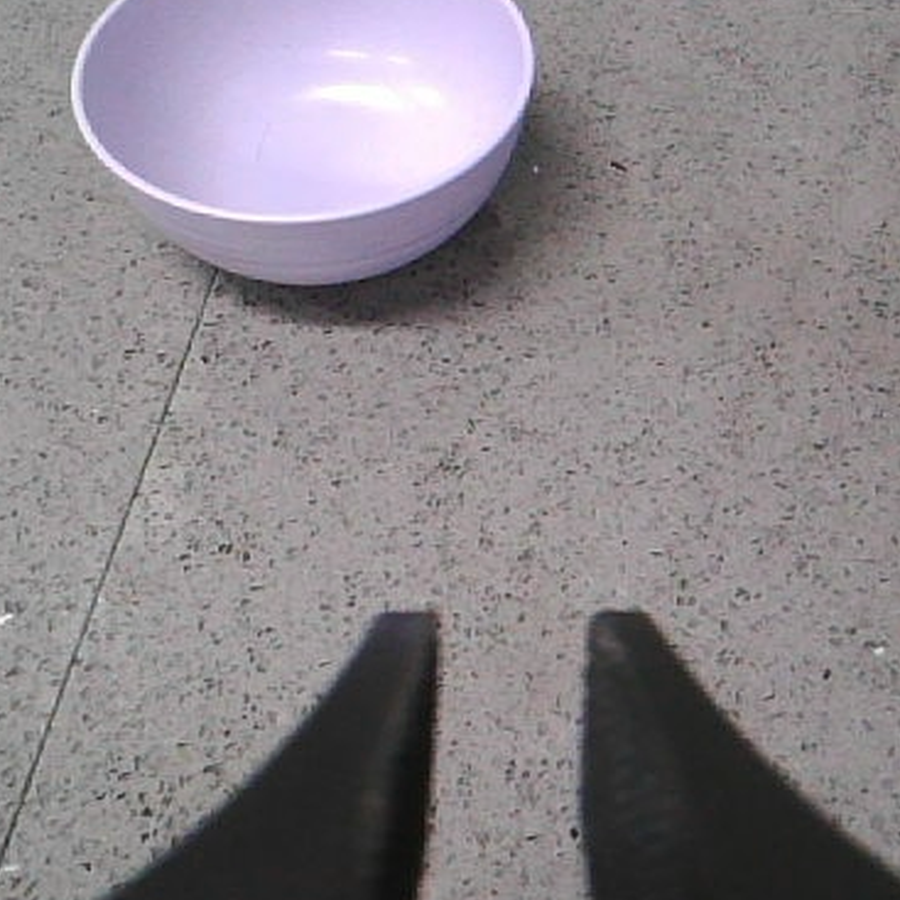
Are you pointing at the bowl at pixel (x=302, y=99) closely enough that the miss is under 5 cm?
Answer:
Nope.
Determine the axial distance between the fingertips and the bowl at pixel (x=302, y=99).
Answer:
31.7 cm.
